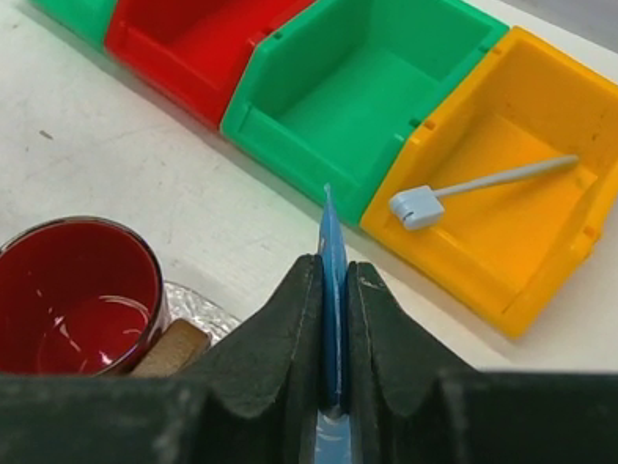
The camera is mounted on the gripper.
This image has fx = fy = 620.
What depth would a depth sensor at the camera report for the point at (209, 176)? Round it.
Roughly 45 cm from the viewpoint.
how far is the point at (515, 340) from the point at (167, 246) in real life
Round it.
About 23 cm apart.
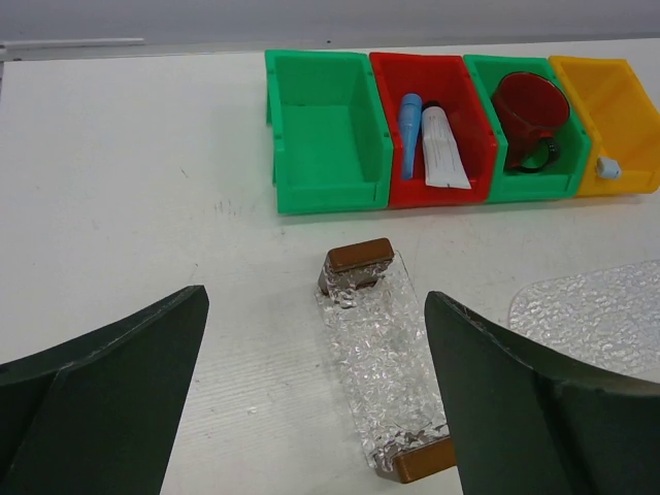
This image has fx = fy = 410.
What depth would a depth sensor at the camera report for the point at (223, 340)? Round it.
Roughly 39 cm from the viewpoint.
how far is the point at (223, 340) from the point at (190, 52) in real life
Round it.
About 41 cm apart.
